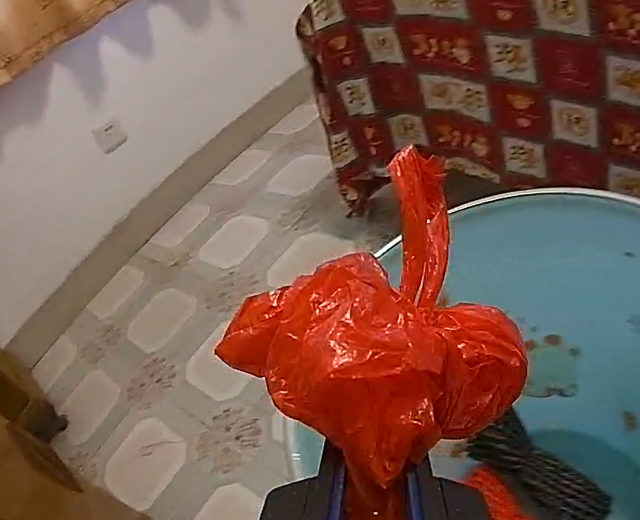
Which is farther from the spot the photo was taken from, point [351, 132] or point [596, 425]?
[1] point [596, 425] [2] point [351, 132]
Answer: [2]
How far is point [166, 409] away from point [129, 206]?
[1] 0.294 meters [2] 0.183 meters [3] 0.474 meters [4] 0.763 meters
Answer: [4]
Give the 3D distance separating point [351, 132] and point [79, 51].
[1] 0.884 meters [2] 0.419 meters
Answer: [1]
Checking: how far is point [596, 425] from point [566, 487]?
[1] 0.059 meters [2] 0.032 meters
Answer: [1]
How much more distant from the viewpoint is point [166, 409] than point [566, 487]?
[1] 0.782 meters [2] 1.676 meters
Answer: [1]
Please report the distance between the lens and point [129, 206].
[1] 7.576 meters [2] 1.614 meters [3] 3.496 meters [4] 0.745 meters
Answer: [2]
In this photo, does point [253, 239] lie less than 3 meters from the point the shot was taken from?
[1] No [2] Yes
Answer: [2]
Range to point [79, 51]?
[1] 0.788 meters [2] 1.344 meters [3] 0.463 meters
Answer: [2]
